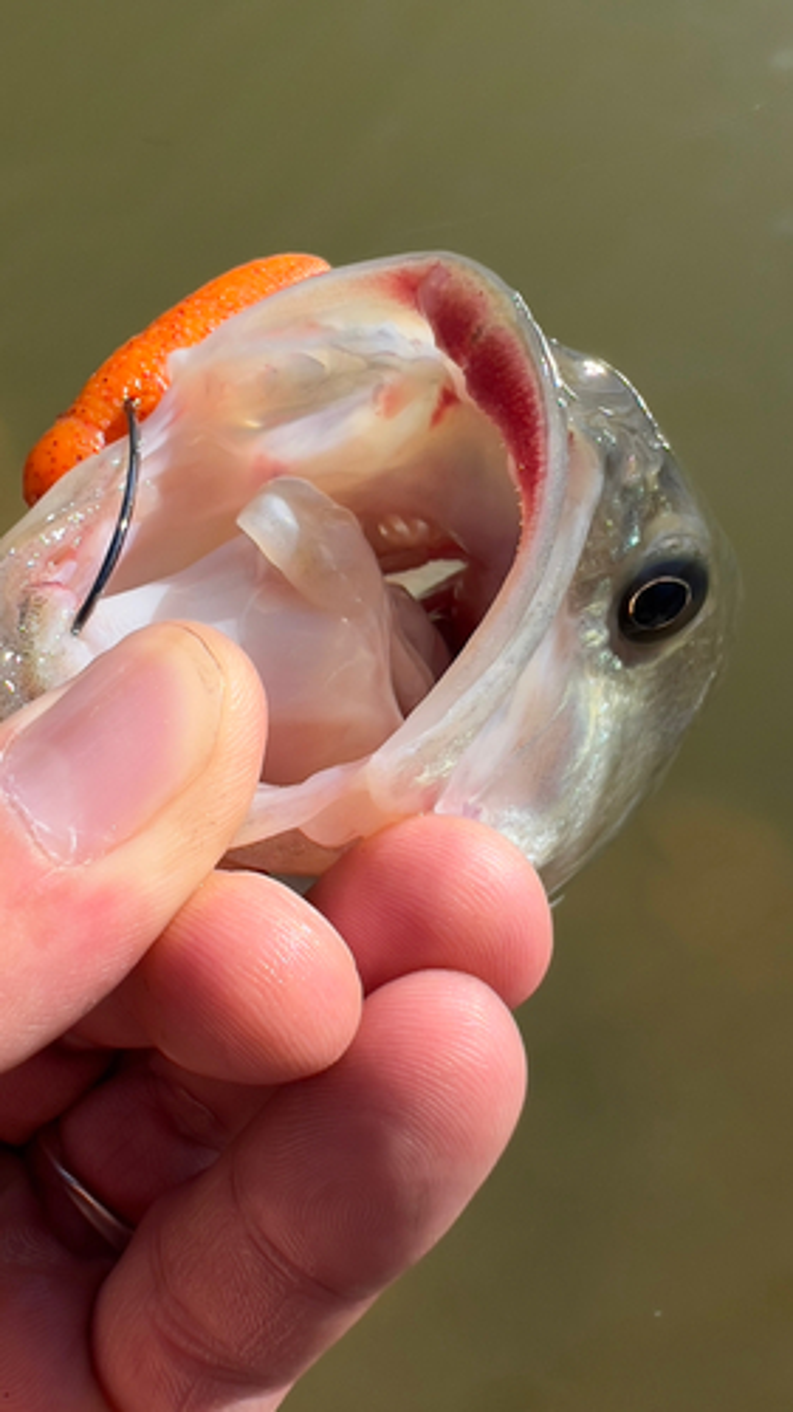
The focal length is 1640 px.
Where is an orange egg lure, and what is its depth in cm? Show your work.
Pixel: (150, 365)
Opposite edges: (23, 478), (314, 255)
Size in the image = √((314 − 23)² + (478 − 255)²) = 367 px
True size ≈ 2.9 cm
Depth = focal length × true size / size in the image = 1640 × 2.9 / 367 = 13.0 cm
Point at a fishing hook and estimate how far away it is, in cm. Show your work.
Pixel: (119, 521)
Opposite edges: (77, 633), (131, 399)
Size in the image = √((131 − 77)² + (633 − 399)²) = 240 px
True size ≈ 1.5 cm
Depth = focal length × true size / size in the image = 1640 × 1.5 / 240 = 10.2 cm
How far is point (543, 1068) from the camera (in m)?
0.17
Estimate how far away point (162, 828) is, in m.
0.09
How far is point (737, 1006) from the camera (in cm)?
17.7
